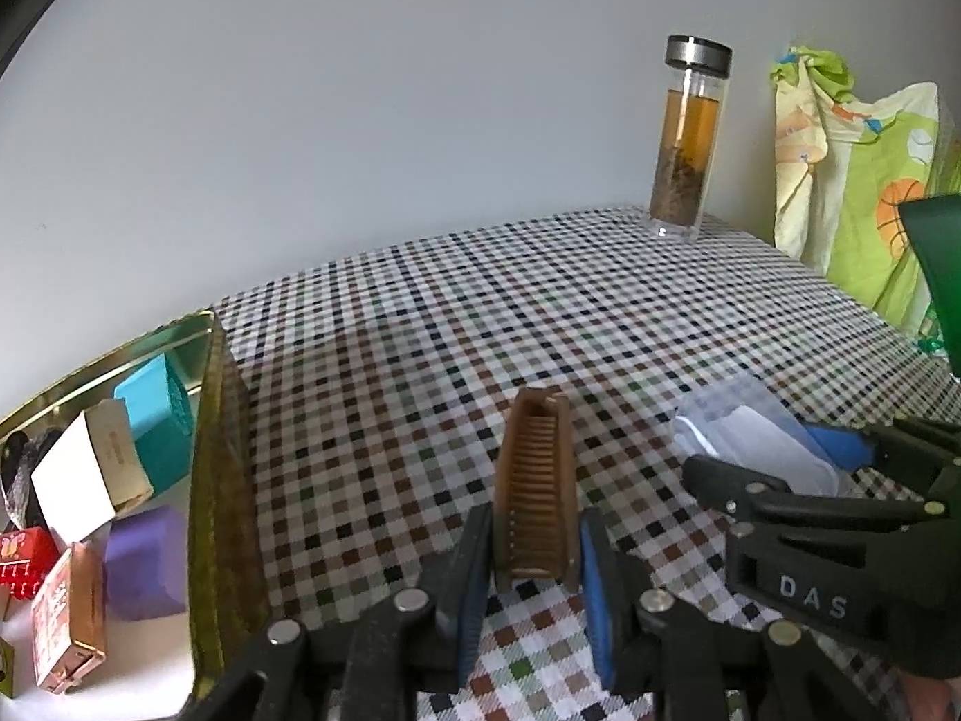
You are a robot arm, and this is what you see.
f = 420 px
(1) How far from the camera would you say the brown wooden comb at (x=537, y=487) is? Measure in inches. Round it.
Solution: Maybe 5 inches.
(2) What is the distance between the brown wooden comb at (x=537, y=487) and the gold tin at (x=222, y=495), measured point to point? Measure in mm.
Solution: Approximately 105 millimetres.
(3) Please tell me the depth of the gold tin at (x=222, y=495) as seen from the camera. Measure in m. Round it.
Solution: About 0.11 metres.
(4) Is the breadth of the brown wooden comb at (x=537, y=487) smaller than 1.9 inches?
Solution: Yes.
